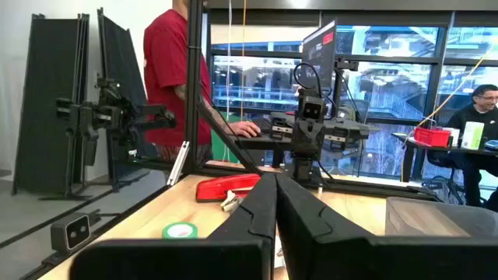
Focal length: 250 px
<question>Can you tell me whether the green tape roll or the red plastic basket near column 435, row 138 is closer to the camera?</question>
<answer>The green tape roll</answer>
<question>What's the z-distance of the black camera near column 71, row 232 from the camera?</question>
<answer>Approx. 39.8 centimetres</answer>
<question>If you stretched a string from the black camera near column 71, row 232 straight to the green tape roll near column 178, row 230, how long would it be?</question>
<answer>Approx. 16.7 centimetres</answer>
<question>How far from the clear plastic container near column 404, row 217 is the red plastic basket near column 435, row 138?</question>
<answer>Approx. 212.1 centimetres</answer>
